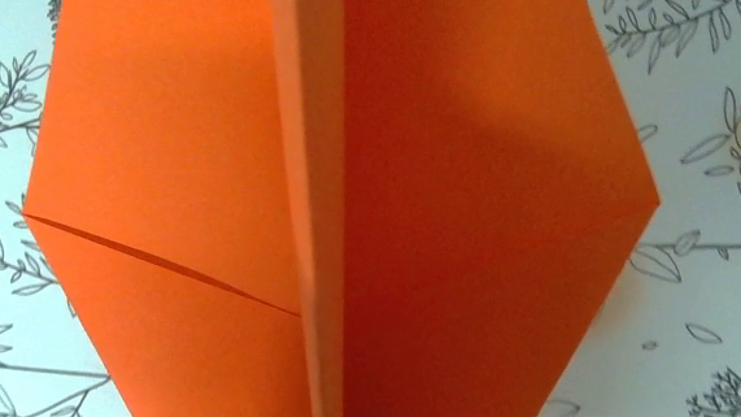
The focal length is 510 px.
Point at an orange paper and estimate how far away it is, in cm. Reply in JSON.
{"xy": [431, 207], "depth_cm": 8.1}
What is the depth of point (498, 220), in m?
0.081
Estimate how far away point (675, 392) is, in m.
0.107
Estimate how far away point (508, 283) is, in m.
0.082
